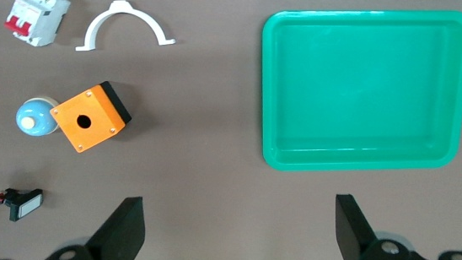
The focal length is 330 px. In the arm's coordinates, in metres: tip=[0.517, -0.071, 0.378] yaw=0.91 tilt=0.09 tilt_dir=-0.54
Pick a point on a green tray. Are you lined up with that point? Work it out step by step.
Green tray: at (365, 85)
Spot straight below the gripper: (250, 71)
Error right in the image ≈ 0.193 m
Error up in the image ≈ -0.026 m
Image right, in the arm's axes = (cos(yaw), sin(yaw)) = (cos(0.91), sin(0.91)) = (0.614, 0.790)
Image up, in the arm's axes = (-sin(yaw), cos(yaw)) = (-0.790, 0.614)
Move = error right * image right + error up * image up = 0.193 * (0.614, 0.790) + (-0.026) * (-0.790, 0.614) = (0.139, 0.137) m
Target = tip + move = (0.517, -0.071) + (0.139, 0.137) = (0.656, 0.066) m
Length of the move = sqrt(0.139^2 + 0.137^2) = 0.195 m
Lined up (within 0.02 m)? 0.195 >= 0.02, so no
